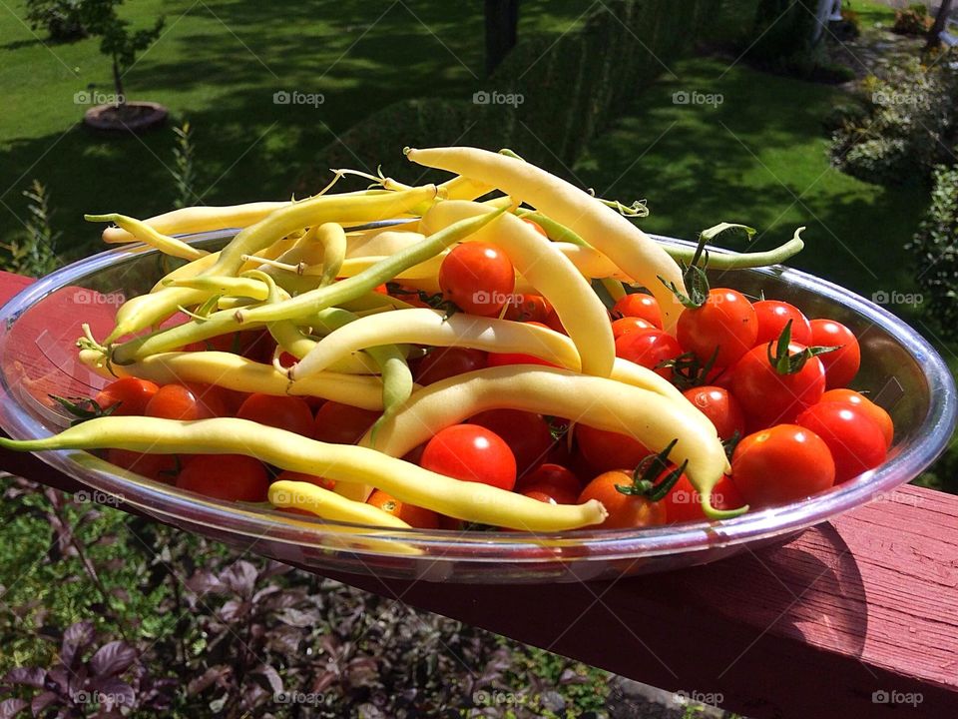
Find the true width of the red cherry tomato at x=781, y=465. [cm]
Answer: about 3.0 centimeters
At what distance from the camera does the red cherry tomato at x=781, y=465 appear? [cm]
Answer: about 40.4 centimeters
Give me the width of the long yellow bean at x=567, y=404, please. [cm]
Answer: about 1.3 centimeters
How far apart, point to point, are the red cherry tomato at x=781, y=465 and the long yellow bean at x=567, y=404? [cm]
Answer: about 6.8 centimeters
